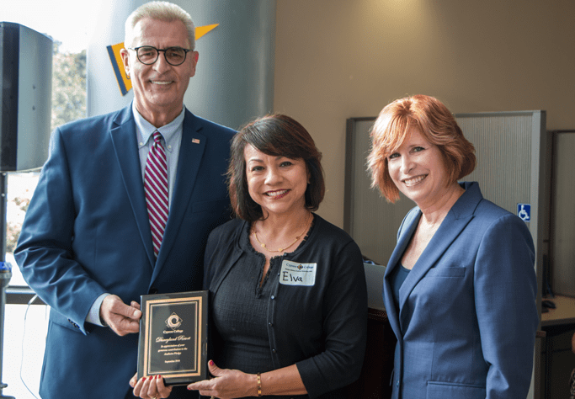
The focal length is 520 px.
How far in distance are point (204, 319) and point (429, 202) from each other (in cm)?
80

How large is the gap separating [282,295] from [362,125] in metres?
3.06

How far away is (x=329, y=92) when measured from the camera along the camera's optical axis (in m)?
4.46

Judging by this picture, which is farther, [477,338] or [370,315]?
[370,315]

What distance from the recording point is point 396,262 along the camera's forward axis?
1675mm

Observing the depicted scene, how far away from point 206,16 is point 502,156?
1.88m

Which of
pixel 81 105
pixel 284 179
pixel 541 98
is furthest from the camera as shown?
pixel 541 98

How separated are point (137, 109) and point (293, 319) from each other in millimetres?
964

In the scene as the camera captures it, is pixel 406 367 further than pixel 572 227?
No

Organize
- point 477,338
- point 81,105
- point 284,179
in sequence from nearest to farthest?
point 477,338
point 284,179
point 81,105

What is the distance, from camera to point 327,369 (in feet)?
4.99

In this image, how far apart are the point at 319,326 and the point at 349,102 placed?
10.6ft

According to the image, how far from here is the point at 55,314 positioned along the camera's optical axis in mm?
1827

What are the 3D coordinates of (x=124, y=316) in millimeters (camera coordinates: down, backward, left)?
(372, -1645, 517)

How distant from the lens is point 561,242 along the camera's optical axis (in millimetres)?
4611

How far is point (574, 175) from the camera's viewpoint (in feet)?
15.0

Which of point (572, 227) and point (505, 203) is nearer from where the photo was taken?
point (505, 203)

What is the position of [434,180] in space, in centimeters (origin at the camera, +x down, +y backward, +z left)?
(-6, -158, -45)

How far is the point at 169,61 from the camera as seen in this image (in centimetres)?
184

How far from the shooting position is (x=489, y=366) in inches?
54.6

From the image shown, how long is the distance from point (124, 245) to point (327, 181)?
9.30ft

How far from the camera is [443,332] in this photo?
143 cm

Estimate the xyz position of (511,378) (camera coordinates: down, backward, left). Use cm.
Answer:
(46, -131, -57)
